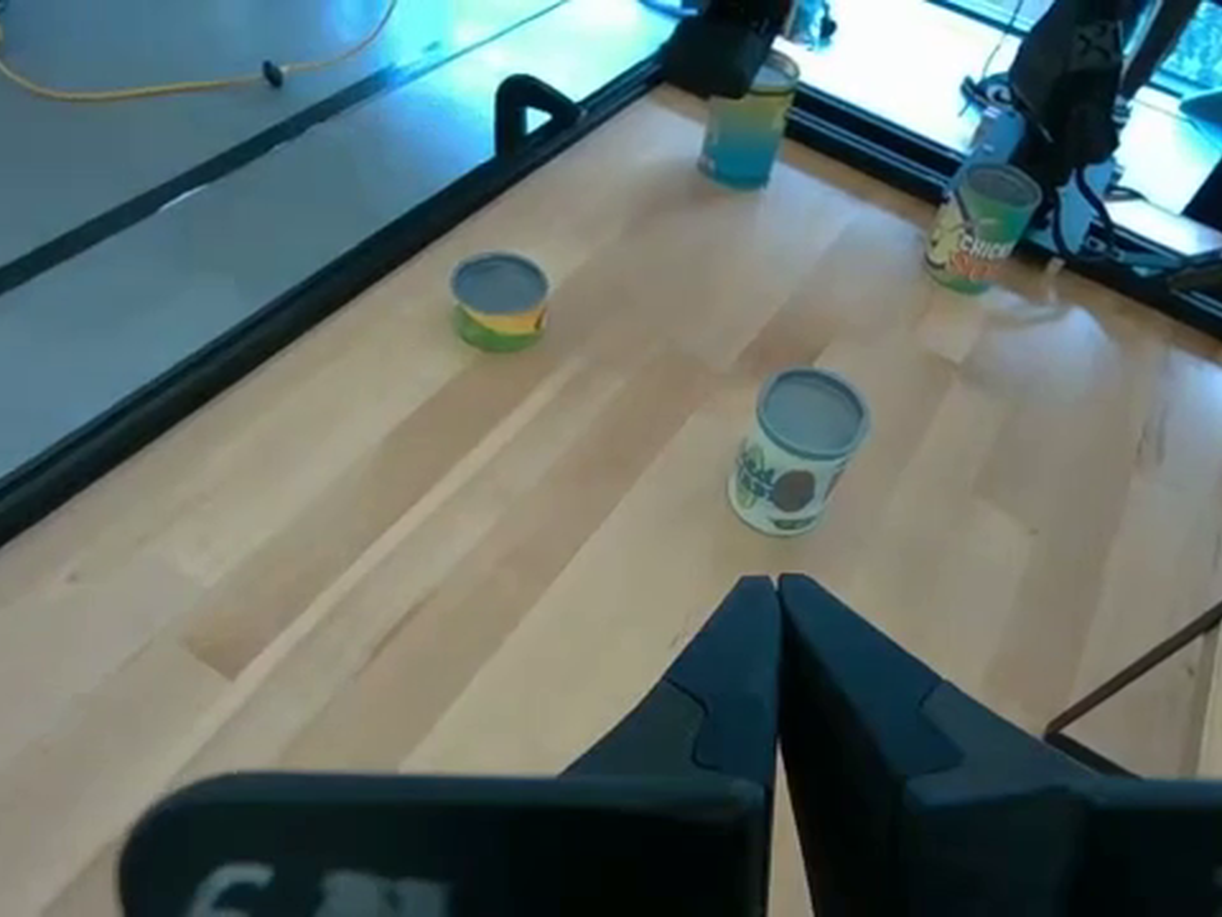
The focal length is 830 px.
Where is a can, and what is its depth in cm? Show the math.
Pixel: (810, 431)
Edges: (756, 528), (833, 373)
Size in the image = √((833 − 756)² + (528 − 373)²) = 173 px
True size ≈ 10.3 cm
Distance = focal length × true size ÷ size in the image = 830 × 10.3 ÷ 173 = 49.4 cm
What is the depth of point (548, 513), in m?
0.491
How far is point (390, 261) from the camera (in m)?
0.591
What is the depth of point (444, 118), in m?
2.245
